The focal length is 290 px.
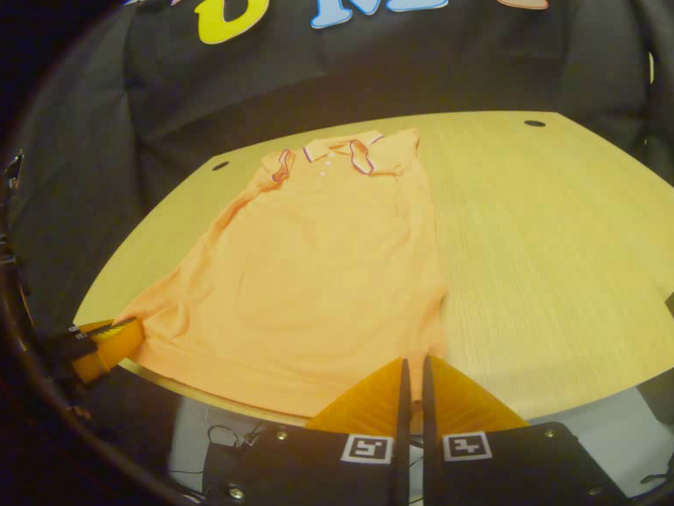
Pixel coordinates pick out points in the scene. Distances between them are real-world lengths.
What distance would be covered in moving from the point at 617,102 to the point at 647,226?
0.566 meters

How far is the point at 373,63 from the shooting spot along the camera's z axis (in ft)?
1.824

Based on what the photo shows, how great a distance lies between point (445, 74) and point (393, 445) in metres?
0.788

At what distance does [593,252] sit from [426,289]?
187 mm

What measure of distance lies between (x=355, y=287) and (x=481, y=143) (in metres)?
0.400

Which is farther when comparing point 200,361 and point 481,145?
point 481,145

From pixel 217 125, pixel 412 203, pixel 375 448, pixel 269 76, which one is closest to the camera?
pixel 375 448

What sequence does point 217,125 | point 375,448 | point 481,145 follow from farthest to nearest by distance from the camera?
point 217,125
point 481,145
point 375,448

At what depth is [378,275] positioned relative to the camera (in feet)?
0.874

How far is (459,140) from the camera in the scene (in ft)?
1.512

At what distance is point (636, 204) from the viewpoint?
0.202m

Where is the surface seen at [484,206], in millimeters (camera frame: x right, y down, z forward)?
(175, -64, 295)

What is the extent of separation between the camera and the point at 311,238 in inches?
13.34

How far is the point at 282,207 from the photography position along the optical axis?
1.371ft

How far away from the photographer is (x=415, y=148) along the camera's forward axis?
459 mm

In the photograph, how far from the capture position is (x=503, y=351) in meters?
0.168

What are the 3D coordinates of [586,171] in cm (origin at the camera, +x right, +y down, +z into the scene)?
(38.1, -15.0, 28.4)

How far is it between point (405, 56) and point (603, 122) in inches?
23.15

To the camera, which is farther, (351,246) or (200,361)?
(351,246)

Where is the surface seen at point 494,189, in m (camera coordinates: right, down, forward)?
(0.204, -0.096, 0.314)

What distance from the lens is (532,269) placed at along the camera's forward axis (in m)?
0.209

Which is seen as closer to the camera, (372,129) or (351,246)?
(351,246)

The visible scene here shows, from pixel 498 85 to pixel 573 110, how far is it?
0.791 feet
